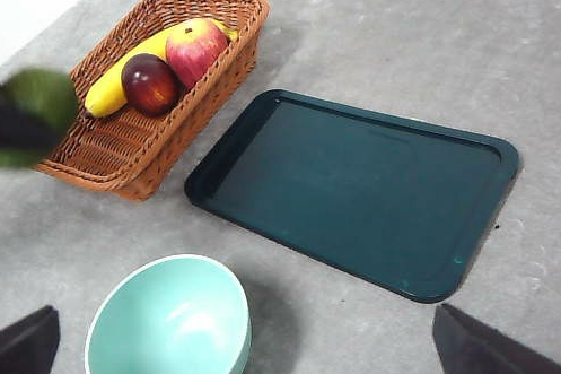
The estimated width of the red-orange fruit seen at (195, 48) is 6.5 cm.
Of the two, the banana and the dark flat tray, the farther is the banana.
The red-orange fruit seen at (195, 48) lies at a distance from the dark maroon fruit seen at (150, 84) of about 6.1 cm.
